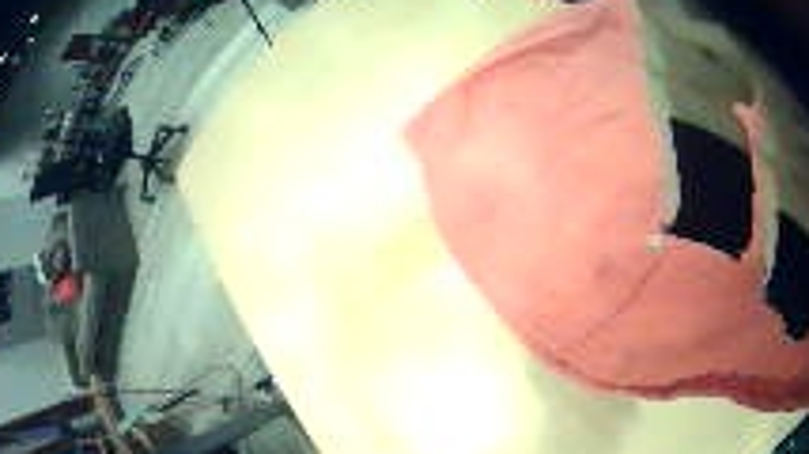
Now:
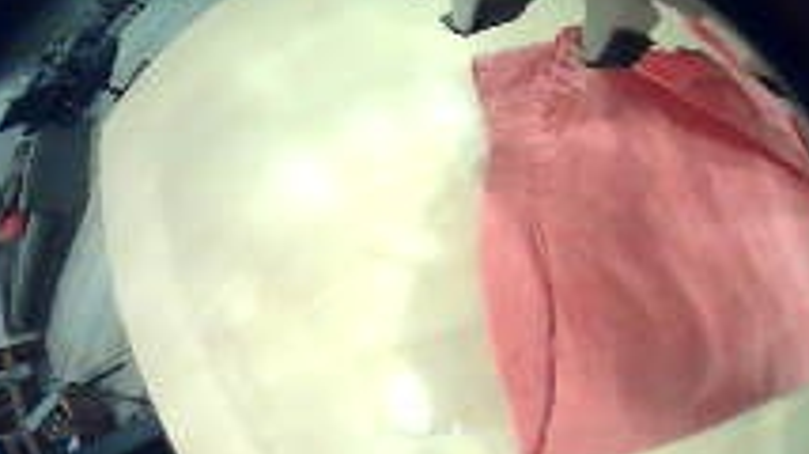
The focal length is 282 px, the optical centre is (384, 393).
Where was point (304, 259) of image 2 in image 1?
[339, 217]
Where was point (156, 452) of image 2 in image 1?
out of view
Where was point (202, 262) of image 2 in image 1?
[284, 236]
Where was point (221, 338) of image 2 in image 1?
[300, 271]
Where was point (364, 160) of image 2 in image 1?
[357, 165]
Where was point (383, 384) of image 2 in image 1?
[386, 262]
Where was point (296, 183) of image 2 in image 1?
[328, 184]
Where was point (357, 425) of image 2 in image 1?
[378, 290]
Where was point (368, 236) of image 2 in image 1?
[366, 197]
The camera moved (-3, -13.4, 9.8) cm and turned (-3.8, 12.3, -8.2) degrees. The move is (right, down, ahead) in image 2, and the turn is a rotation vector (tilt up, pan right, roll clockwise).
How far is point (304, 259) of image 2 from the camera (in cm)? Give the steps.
In image 1: (339, 217)
Lens distortion: too large to triangulate
Depth by eye ~ 12.6 cm
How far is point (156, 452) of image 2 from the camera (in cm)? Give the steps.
In image 1: out of view, so can't triangulate
Depth by eye ~ 136.9 cm
